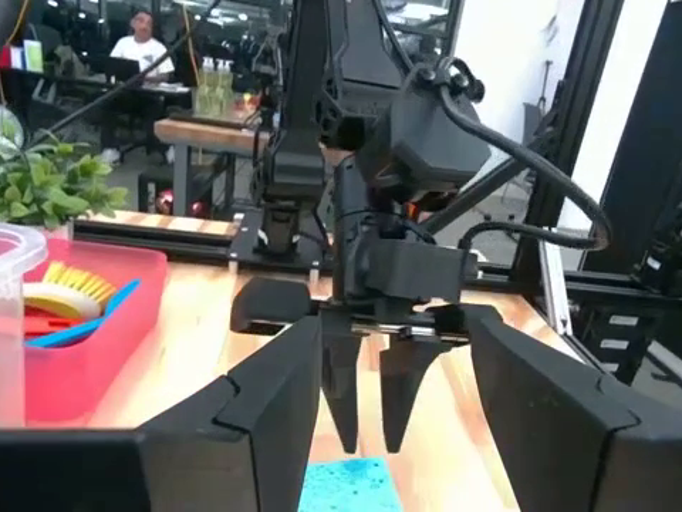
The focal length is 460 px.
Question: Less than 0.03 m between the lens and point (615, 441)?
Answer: no

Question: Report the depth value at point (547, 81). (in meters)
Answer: 4.054 m

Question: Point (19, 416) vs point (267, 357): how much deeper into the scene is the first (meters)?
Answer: 0.201 m

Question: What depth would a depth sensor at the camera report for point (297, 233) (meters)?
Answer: 0.638 m

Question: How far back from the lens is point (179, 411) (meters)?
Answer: 0.063 m

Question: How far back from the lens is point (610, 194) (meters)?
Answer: 2.722 m

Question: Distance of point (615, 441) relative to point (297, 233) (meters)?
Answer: 0.592 m

